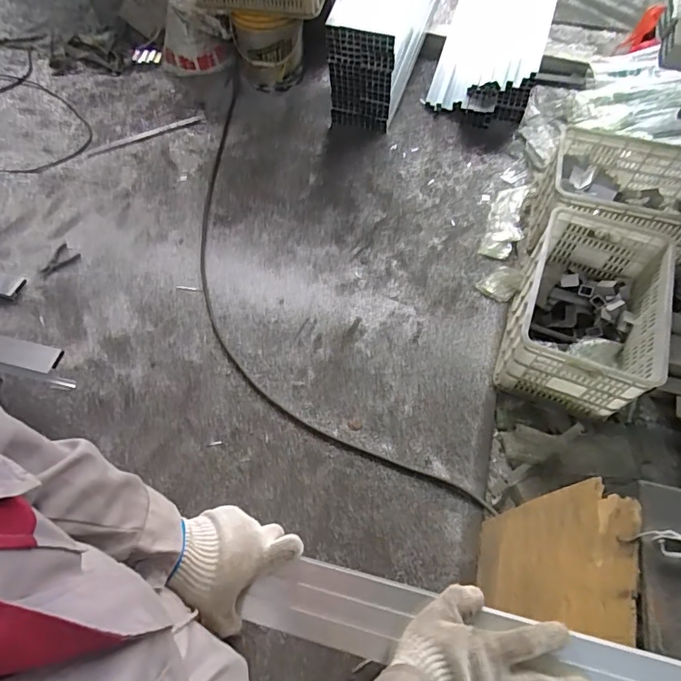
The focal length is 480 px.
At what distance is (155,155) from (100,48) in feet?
2.32

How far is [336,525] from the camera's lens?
132.7 centimetres

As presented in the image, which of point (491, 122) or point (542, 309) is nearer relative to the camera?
point (542, 309)

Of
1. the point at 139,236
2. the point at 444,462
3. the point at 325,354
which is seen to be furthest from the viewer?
the point at 139,236

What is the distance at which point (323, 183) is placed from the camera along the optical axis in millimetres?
1816

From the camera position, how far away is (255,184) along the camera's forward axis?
182.3cm

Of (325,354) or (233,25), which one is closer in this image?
(325,354)

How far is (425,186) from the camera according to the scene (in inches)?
70.85

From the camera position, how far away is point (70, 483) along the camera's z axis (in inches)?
16.26

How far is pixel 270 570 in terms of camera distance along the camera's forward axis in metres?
0.55

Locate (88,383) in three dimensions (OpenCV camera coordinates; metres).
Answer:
(-0.789, 0.134, 1.494)

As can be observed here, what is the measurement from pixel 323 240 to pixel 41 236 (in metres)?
1.05

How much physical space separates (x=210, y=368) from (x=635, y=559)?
122.4cm

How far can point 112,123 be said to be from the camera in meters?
1.99

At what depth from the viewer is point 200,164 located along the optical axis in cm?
191.6

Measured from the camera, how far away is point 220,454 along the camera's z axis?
1.41m

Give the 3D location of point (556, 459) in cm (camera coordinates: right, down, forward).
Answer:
(60.7, 33.6, 135.7)

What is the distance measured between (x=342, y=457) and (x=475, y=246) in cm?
88.2

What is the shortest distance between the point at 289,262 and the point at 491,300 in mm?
702

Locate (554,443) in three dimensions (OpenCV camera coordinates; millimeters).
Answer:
(609, 295, 1375)

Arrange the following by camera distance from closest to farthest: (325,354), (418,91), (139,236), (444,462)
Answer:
(444,462), (325,354), (139,236), (418,91)

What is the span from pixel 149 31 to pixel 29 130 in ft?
2.30

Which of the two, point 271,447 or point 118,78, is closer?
point 271,447
